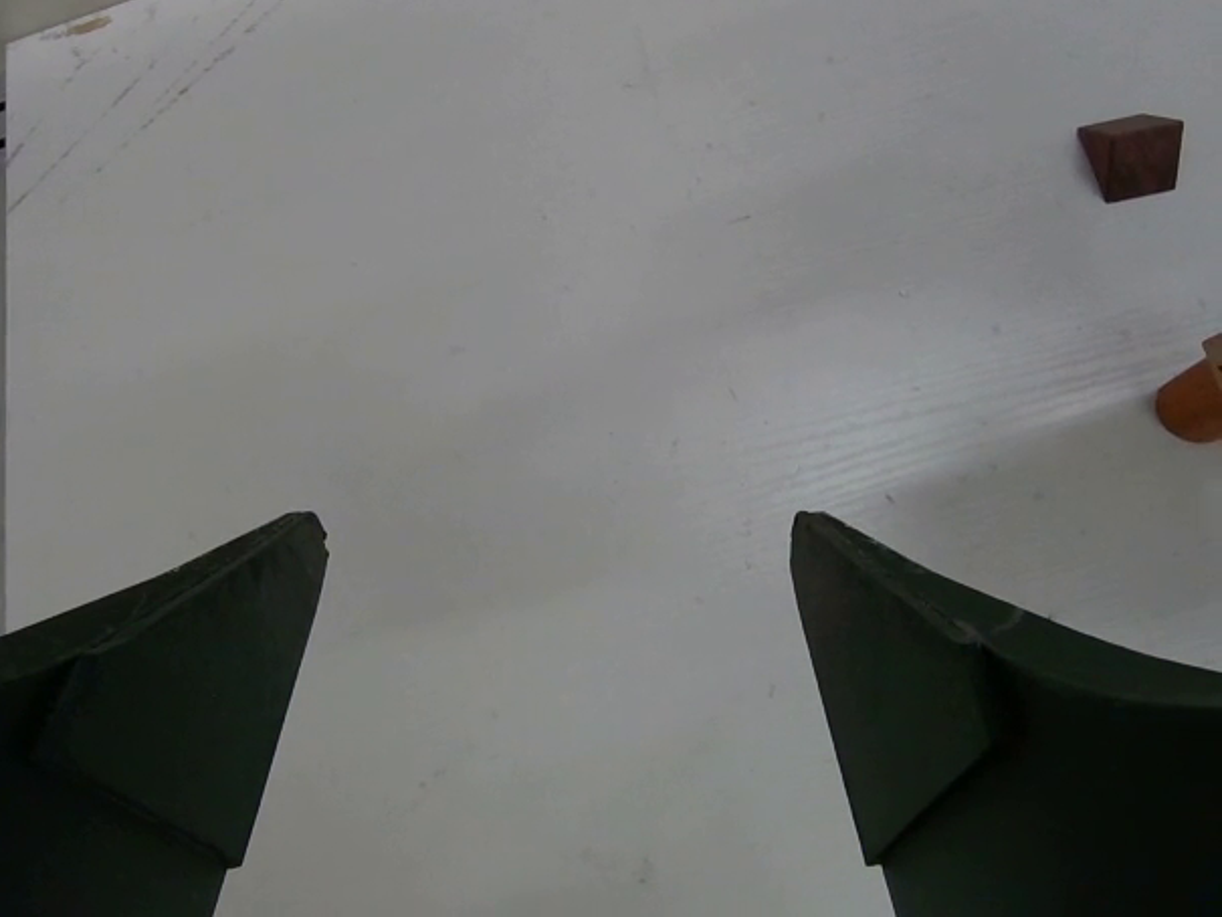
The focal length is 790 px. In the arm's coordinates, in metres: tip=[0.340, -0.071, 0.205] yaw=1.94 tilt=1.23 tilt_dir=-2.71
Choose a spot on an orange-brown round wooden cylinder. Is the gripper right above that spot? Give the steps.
Orange-brown round wooden cylinder: at (1188, 402)
Where the gripper would land: (650, 633)
Gap right in the image ≈ 0.212 m
Gap up in the image ≈ 0.078 m
Image right, in the arm's axes = (cos(yaw), sin(yaw)) = (cos(1.94), sin(1.94)) = (-0.361, 0.933)
Image up, in the arm's axes = (-sin(yaw), cos(yaw)) = (-0.933, -0.361)
Move = gap right · image right + gap up · image up = 0.212 · (-0.361, 0.933) + 0.078 · (-0.933, -0.361) = (-0.149, 0.170) m
New position = tip + move = (0.340, -0.071) + (-0.149, 0.170) = (0.191, 0.099) m
Length of the move = √((-0.149)² + 0.170²) = 0.226 m
Lined up (within 0.02 m)? 0.226 ≥ 0.02, so no
